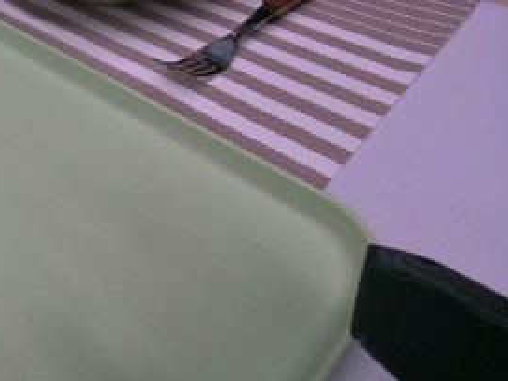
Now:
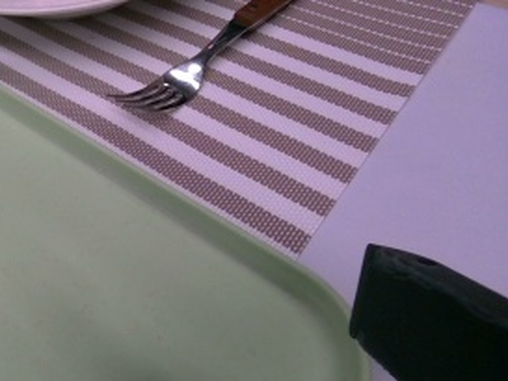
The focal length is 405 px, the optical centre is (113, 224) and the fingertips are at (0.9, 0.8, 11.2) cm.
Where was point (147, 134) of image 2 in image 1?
[185, 96]
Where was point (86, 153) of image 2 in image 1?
[133, 106]
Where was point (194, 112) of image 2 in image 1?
[226, 80]
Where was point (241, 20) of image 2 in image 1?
[268, 6]
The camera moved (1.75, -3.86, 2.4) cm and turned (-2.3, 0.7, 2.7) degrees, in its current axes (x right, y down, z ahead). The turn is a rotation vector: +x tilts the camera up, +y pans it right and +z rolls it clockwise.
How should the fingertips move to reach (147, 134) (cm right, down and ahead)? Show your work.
In image 1: (185, 96)
Lens distortion: small
Without the rotation = (185, 96) rotated by (2.3, -0.7, -2.7) degrees = (174, 75)
Disparity in y = 75 - 134 = -59 px
Pixels from centre = 75 - 224 = -149 px
Depth = (focal length * move down - pixels from centre * move ahead) / disparity = (405 * (-3.86) - (-149) * 2.4) / (-59) = (-1563.3 - (-357.6)) / (-59) = -1205.7 / (-59) = 20.4 cm
Right of the camera = (x - centre x) * depth / focal length = (147 - 113) * 20.4 / 405 = 1.7 cm
Down from the camera = (y - centre y) * depth / focal length = (134 - 224) * 20.4 / 405 = -4.5 cm
Offset = (right, down, depth) - fingertips = (1.7, -4.5, 20.4) - (0.9, 0.8, 11.2) = (0.8, -5.3, 9.2) cm
Between the fingers? no
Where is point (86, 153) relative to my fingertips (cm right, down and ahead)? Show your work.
In image 1: (133, 106)
Lens distortion: small
Without the rotation = (133, 106) rotated by (2.3, -0.7, -2.7) degrees = (122, 87)
Disparity in y = 87 - 153 = -66 px
Pixels from centre = 87 - 224 = -137 px
Depth = (focal length * move down - pixels from centre * move ahead) / disparity = (405 * (-3.86) - (-137) * 2.4) / (-66) = (-1563.3 - (-328.8)) / (-66) = -1234.5 / (-66) = 18.7 cm
Right of the camera = (x - centre x) * depth / focal length = (86 - 113) * 18.7 / 405 = -1.2 cm
Down from the camera = (y - centre y) * depth / focal length = (153 - 224) * 18.7 / 405 = -3.3 cm
Offset = (right, down, depth) - fingertips = (-1.2, -3.3, 18.7) - (0.9, 0.8, 11.2) = (-2.1, -4.1, 7.5) cm
Between the fingers? no
